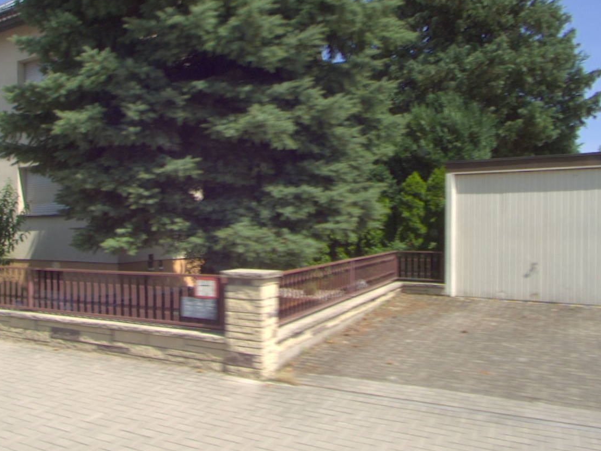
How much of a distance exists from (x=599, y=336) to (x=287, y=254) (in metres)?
4.01

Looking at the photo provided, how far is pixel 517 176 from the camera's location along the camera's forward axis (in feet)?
32.0

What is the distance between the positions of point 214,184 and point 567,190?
603cm

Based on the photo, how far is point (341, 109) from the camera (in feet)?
21.9

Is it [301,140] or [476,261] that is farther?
[476,261]

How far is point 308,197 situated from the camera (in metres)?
7.01

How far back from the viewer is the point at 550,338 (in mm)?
7007

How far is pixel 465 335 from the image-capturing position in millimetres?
7166

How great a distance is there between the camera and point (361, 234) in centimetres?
832

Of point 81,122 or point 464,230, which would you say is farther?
point 464,230

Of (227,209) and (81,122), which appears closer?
(81,122)

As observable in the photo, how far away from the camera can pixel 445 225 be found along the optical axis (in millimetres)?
12152

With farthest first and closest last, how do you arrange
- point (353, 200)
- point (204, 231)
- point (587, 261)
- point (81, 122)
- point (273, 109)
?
point (587, 261) > point (353, 200) > point (204, 231) > point (273, 109) > point (81, 122)

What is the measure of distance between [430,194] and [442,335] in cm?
566

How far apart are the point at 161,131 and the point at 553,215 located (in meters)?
6.68

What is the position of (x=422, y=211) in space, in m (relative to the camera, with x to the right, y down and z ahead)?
(2.64, -0.31, 12.34)

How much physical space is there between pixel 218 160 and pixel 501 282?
5711mm

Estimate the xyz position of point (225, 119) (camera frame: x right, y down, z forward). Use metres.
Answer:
(-0.97, -1.31, 6.77)

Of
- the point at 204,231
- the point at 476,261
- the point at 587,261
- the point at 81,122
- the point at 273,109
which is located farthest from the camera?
the point at 476,261

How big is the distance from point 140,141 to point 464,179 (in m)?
6.19

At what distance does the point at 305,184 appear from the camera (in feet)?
23.7

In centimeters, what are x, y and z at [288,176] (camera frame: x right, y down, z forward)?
(-18, -63, 718)

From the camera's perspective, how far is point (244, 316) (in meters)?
5.07
